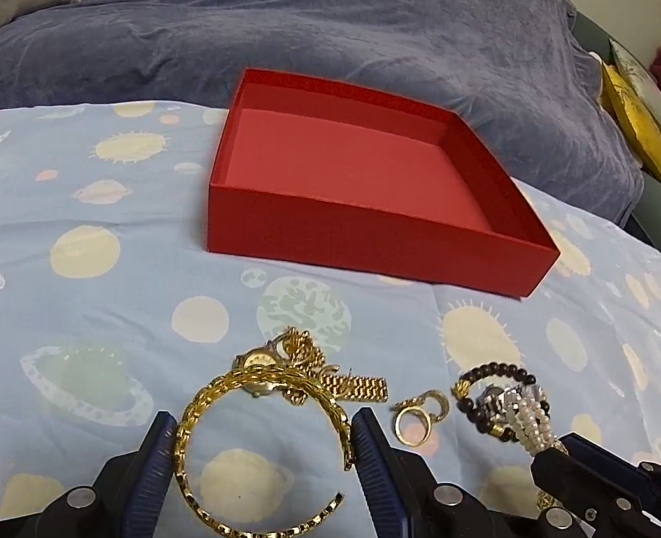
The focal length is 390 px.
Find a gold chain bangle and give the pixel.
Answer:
(259, 456)

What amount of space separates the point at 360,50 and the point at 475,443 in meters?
0.82

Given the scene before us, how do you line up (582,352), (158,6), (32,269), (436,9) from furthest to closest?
(436,9), (158,6), (582,352), (32,269)

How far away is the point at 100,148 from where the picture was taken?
0.29 metres

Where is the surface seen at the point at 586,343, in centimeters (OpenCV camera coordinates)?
(22.0, 5.3, 28.0)

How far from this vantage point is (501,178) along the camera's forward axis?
13.09 inches

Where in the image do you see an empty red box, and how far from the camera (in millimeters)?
(367,175), 350 millimeters

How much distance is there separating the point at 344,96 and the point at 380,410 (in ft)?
1.09

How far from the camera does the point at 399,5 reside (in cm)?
99.9

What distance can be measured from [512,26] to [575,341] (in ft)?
4.38

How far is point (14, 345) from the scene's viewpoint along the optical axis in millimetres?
149

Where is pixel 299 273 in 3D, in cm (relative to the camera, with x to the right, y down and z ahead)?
(-1.8, 0.2, 23.2)

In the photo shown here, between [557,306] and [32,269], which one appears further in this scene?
[557,306]

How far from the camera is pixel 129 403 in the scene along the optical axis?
0.15m

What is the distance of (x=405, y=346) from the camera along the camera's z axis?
0.22 metres

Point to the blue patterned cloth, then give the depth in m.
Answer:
(11,341), 0.149 m

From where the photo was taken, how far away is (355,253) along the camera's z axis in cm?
24.2

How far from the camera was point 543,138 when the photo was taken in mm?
877

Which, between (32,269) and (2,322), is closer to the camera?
(2,322)

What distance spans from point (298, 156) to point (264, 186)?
6.4 cm
